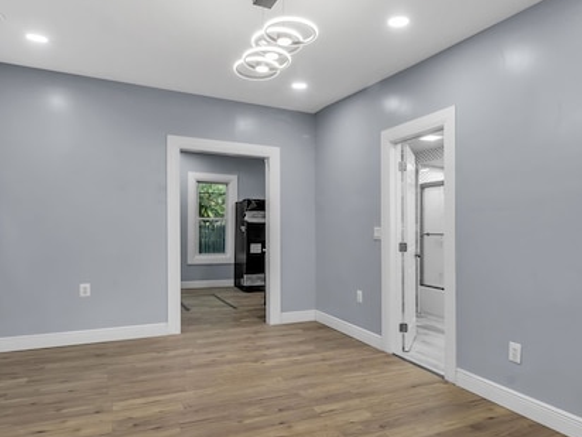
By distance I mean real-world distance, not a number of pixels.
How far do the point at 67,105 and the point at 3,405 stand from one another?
275cm

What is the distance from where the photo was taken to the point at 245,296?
7.39 m

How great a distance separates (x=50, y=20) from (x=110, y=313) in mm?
2637

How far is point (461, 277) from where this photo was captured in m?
3.16

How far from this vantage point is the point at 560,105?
2.51m

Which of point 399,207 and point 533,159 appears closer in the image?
point 533,159

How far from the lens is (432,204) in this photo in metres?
5.73

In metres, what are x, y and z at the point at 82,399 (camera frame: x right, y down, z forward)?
(-1.42, 1.24, 2.98)

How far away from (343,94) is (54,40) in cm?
265

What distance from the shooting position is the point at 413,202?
4091 mm

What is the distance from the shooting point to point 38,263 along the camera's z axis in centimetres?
421

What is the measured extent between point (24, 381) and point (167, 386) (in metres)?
1.11

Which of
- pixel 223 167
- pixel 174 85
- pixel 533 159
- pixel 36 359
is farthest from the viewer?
pixel 223 167

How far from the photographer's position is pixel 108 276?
4.45 meters

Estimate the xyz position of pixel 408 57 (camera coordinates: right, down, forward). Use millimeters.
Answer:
(987, -1326, 3635)

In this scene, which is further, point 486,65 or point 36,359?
point 36,359

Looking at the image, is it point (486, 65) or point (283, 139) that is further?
point (283, 139)

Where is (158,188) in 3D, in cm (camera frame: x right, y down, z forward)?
(-138, -30, 468)

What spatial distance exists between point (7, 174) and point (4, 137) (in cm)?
33

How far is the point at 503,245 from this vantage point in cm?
284

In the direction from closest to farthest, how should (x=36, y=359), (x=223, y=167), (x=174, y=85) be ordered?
(x=36, y=359) < (x=174, y=85) < (x=223, y=167)

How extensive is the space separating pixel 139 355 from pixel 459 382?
276cm

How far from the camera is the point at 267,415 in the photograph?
2.67 meters
